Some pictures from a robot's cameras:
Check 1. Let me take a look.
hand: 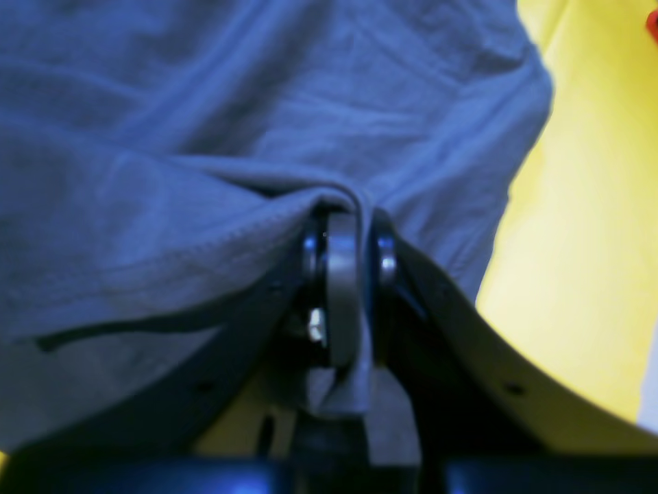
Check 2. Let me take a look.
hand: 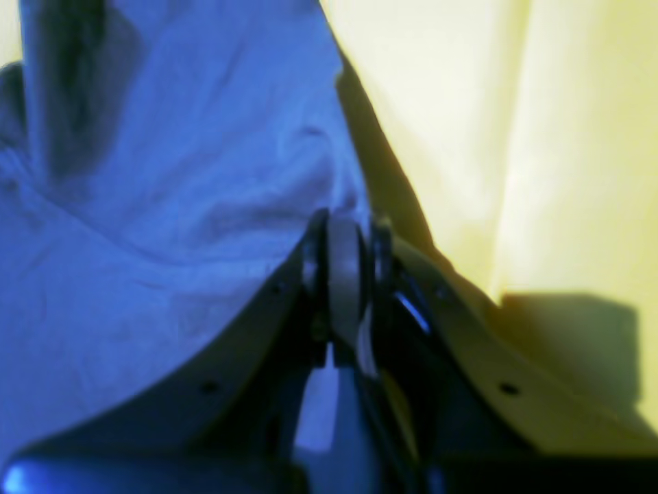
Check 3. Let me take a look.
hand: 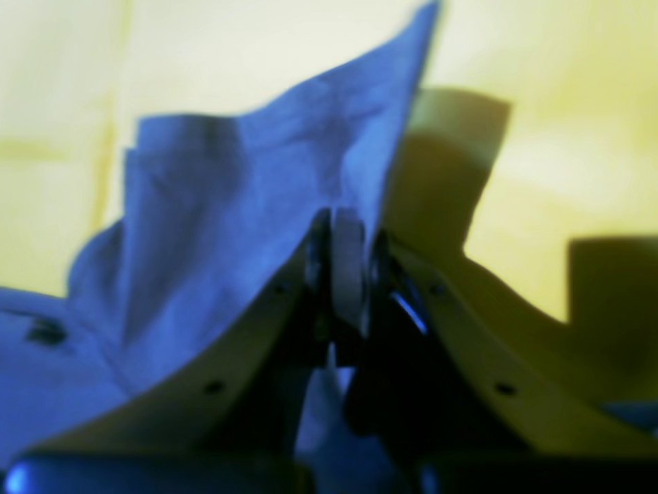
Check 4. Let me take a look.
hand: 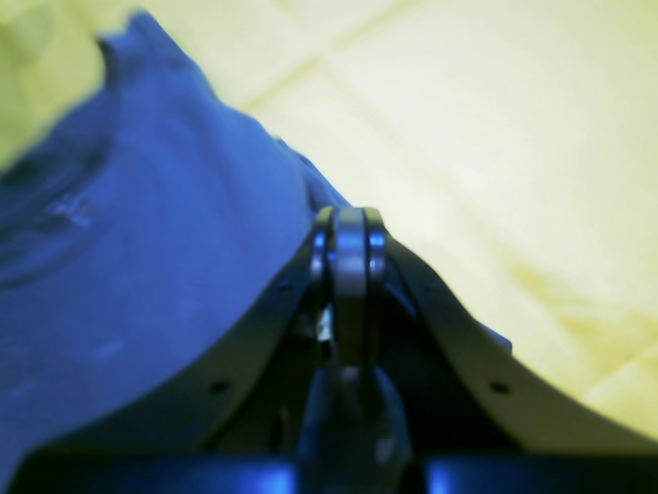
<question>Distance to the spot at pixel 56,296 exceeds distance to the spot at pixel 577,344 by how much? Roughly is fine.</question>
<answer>3 cm</answer>
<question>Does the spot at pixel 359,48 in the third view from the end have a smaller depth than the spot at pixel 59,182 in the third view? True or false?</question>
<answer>true</answer>
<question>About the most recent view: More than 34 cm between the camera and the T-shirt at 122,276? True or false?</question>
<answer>false</answer>
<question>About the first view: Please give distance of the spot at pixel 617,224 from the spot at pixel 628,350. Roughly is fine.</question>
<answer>12 cm</answer>
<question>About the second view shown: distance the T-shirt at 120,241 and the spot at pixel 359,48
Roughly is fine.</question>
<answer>14 cm</answer>
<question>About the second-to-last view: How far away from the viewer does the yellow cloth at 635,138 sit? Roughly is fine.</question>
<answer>11 cm</answer>
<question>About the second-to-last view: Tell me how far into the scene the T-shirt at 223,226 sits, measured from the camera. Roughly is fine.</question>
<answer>16 cm</answer>
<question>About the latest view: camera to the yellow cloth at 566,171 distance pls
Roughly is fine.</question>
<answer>20 cm</answer>
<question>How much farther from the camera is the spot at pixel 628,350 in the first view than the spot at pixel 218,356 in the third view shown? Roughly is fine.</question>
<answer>25 cm</answer>
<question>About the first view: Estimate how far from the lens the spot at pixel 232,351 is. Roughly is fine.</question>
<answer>7 cm</answer>
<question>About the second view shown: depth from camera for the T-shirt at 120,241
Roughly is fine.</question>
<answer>18 cm</answer>
